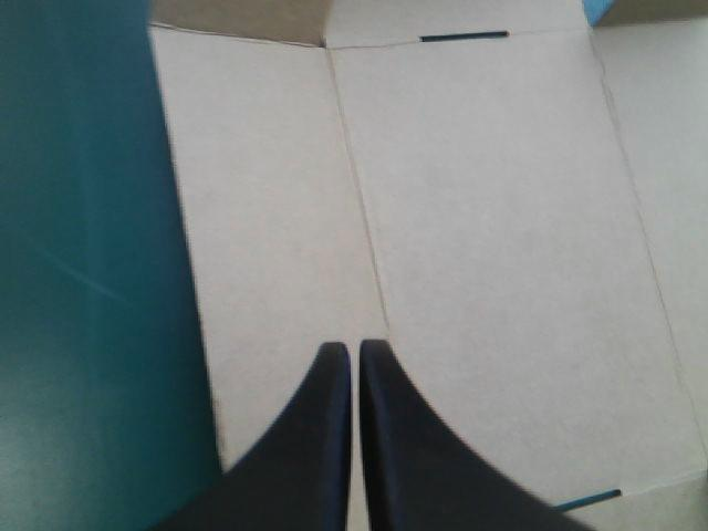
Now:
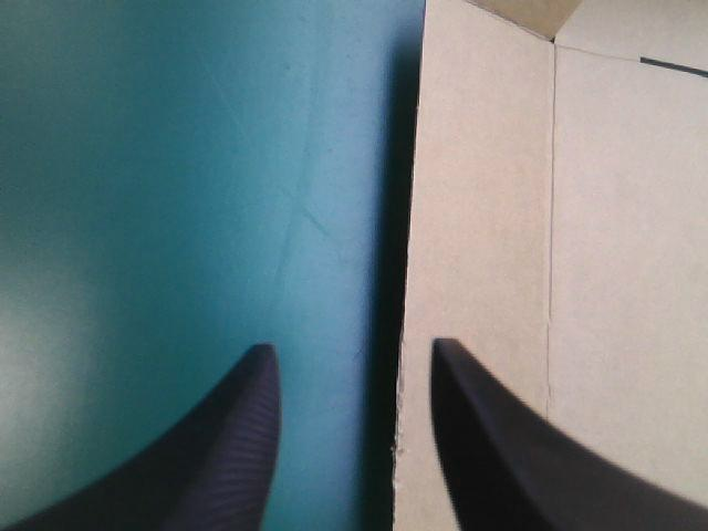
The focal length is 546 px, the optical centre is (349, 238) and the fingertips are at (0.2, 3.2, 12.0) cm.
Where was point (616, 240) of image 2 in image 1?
[439, 230]
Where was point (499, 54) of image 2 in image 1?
[261, 78]
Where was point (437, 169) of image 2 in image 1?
[215, 216]
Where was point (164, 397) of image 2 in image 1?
out of view
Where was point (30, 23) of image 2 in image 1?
out of view
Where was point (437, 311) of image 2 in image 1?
[249, 359]
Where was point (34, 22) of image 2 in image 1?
out of view
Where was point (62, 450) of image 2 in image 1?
out of view
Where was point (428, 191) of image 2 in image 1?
[209, 242]
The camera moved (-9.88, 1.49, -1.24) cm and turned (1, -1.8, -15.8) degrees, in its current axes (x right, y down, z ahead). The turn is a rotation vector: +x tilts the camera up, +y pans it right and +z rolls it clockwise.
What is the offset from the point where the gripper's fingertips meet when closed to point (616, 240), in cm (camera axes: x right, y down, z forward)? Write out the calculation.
Same point in image 1: (439, 230)
Lens distortion: small
Without the rotation = (439, 230) rotated by (-1, 1.8, 15.8) degrees = (454, 267)
Parallax in x = 454 - 616 = -162 px
Pixels from centre = 454 - 349 = 105 px
Depth = (focal length * move right - pixels from centre * move ahead) / parallax = (546 * (-9.88) - 105 * (-1.24)) / (-162) = (-5394.48 - (-130.2)) / (-162) = -5264.28 / (-162) = 32.5 cm
Right of the camera ~ 15.7 cm
Down from the camera ~ 0.1 cm
Offset = (right, down, depth) - fingertips = (15.7, 0.1, 32.5) - (0.2, 3.2, 12.0) = (15.5, -3.1, 20.5) cm
Is that point where the fingertips would close? no
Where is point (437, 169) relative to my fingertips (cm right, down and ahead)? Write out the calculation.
Same point in image 1: (215, 216)
Lens distortion: small
Without the rotation = (215, 216) rotated by (-1, 1.8, 15.8) degrees = (243, 193)
Parallax in x = 243 - 437 = -194 px
Pixels from centre = 243 - 349 = -106 px
Depth = (focal length * move right - pixels from centre * move ahead) / parallax = (546 * (-9.88) - (-106) * (-1.24)) / (-194) = (-5394.48 - 131.44) / (-194) = -5525.92 / (-194) = 28.5 cm
Right of the camera = (x - centre x) * depth / focal length = (437 - 349) * 28.5 / 546 = 4.6 cm
Down from the camera = (y - centre y) * depth / focal length = (169 - 238) * 28.5 / 546 = -3.6 cm
Offset = (right, down, depth) - fingertips = (4.6, -3.6, 28.5) - (0.2, 3.2, 12.0) = (4.4, -6.8, 16.5) cm
Is that point where the fingertips would close? no
